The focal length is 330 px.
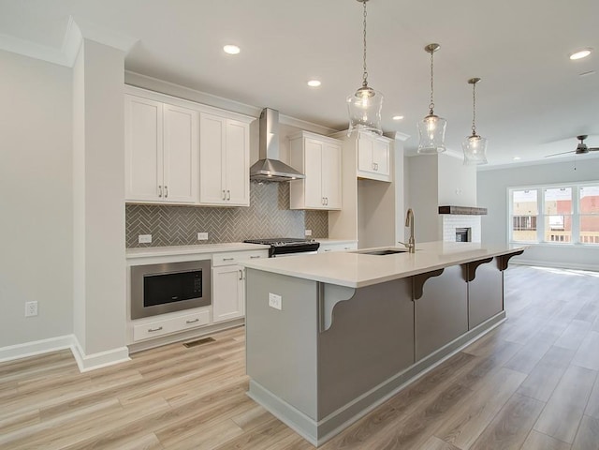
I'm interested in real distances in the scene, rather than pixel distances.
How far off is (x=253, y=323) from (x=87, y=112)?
83.9 inches

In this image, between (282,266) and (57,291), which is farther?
(57,291)

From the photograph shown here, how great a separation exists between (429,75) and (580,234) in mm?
7213

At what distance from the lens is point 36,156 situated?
9.68ft

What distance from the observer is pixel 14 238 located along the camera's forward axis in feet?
9.37

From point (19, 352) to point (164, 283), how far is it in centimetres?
132

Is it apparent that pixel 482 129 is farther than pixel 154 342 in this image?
Yes

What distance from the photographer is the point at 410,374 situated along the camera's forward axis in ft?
7.95

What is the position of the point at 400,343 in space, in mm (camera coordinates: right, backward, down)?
(721, -2354, 849)

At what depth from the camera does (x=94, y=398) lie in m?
2.21

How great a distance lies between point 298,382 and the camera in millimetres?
1908

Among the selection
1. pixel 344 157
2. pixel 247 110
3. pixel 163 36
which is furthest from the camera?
pixel 344 157

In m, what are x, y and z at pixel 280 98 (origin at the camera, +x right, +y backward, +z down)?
(-0.24, -4.09, -1.57)

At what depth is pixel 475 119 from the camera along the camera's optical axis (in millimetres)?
4934

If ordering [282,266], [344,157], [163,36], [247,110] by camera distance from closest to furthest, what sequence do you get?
[282,266] < [163,36] < [247,110] < [344,157]

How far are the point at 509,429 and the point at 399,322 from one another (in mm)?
828

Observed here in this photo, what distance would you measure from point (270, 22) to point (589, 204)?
349 inches

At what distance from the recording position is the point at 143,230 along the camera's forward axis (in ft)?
11.6

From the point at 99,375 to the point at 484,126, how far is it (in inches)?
235

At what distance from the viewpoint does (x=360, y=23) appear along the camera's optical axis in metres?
2.53

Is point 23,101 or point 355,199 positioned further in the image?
point 355,199

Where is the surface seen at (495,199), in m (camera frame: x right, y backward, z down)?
(5.50, -9.20, -0.72)

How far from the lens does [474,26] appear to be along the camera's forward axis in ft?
8.44
